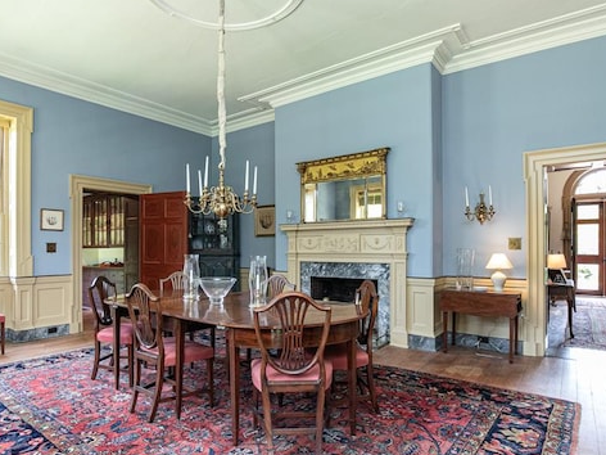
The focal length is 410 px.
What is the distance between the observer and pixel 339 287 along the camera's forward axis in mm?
5645

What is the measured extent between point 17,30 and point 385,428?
5.09 meters

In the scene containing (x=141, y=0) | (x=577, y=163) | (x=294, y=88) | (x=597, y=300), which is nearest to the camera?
(x=141, y=0)

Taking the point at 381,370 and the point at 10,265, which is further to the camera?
the point at 10,265

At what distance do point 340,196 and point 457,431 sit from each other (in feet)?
10.8

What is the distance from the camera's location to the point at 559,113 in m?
4.59

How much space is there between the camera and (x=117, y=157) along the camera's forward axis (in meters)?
6.07

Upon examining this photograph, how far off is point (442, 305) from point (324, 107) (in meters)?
2.98

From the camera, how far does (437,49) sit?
4741 millimetres

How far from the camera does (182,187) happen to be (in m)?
7.18

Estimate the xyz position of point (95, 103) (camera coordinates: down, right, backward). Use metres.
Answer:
(-1.80, -3.02, -5.81)

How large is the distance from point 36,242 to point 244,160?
3.47m

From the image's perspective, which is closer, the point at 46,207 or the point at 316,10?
the point at 316,10

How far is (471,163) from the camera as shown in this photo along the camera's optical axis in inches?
198

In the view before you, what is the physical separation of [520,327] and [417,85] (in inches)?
116

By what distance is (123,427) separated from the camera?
264 cm

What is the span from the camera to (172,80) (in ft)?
18.2

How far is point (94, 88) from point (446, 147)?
480 centimetres

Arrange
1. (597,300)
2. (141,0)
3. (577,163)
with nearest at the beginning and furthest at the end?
(141,0)
(577,163)
(597,300)

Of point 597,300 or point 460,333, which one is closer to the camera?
point 460,333

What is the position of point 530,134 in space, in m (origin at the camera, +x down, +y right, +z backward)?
(-1.02, 2.49, -4.72)

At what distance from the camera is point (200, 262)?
6.49m

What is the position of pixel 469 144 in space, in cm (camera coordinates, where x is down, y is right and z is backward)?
(-98, 195, -504)
